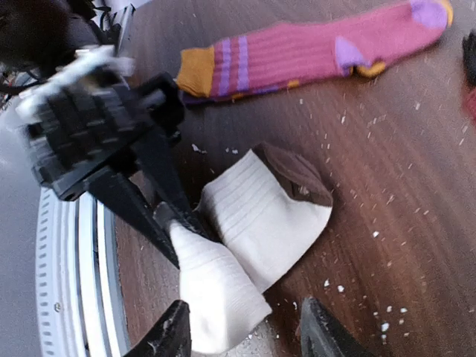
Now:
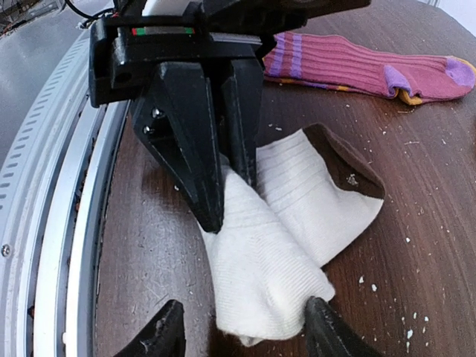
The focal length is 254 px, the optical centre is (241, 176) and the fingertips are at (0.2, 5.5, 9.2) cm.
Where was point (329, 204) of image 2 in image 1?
[281, 219]
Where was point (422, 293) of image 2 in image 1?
[397, 285]
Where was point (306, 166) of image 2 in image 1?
[260, 186]
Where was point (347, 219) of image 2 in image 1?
[298, 232]
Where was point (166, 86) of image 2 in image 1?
[93, 191]
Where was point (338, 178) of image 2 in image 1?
[290, 189]
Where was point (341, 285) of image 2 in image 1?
[307, 291]
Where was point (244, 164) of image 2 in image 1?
[180, 218]
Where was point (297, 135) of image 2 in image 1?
[248, 157]
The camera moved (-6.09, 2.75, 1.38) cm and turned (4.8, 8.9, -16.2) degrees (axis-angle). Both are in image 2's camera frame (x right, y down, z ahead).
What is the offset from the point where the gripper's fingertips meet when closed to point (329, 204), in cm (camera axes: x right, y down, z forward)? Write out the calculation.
Match in image 1: (281, 219)
Lens distortion: small
Corrected for the turn = (281, 219) rotated by (-4.8, -8.9, 16.2) degrees = (225, 245)
Parallax in x = 225 − 329 = -104 px
Pixels from centre = 225 − 241 = -16 px
Depth = (focal length × move right − pixels from centre × move ahead) ÷ parallax = (254 × (-6.09) − (-16) × 1.38) ÷ (-104) = (-1546.86 − (-22.08)) ÷ (-104) = -1524.78 ÷ (-104) = 14.7 cm
Right of the camera ≈ 5.4 cm
Down from the camera ≈ 1.7 cm
From the fingertips = (right, down, depth) − fingertips = (5.4, 1.7, 14.7) − (0.2, 5.5, 9.2) = (5.2, -3.8, 5.5) cm
Between the fingers? no
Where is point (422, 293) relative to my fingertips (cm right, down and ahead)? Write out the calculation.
Match in image 1: (397, 285)
Lens distortion: too large to triangulate
Estimated depth ≈ 11.9 cm
Right of the camera ≈ 11.4 cm
Down from the camera ≈ 7.3 cm
From the fingertips = (right, down, depth) − fingertips = (11.4, 7.3, 11.9) − (0.2, 5.5, 9.2) = (11.2, 1.8, 2.7) cm
Between the fingers? no
